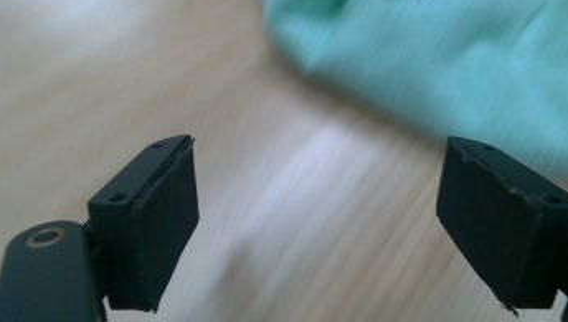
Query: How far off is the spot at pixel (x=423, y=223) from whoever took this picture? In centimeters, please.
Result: Roughly 14.5cm.
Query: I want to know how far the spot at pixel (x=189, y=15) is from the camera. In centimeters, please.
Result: Roughly 19.7cm.
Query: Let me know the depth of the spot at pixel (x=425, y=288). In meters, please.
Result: Roughly 0.134m.
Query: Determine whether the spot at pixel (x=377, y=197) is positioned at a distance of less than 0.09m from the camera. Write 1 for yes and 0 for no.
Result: 0
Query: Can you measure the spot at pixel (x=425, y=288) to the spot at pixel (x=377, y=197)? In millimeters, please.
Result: Roughly 40mm.
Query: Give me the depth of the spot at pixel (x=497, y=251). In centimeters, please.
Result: Roughly 8.1cm.
